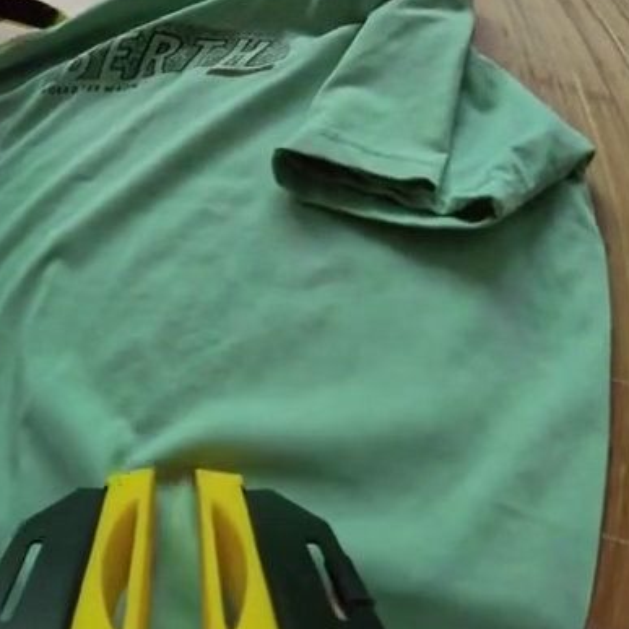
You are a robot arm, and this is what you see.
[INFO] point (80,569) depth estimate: 7 cm
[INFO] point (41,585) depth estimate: 6 cm
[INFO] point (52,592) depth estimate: 6 cm
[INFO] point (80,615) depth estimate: 6 cm
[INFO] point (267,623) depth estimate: 6 cm
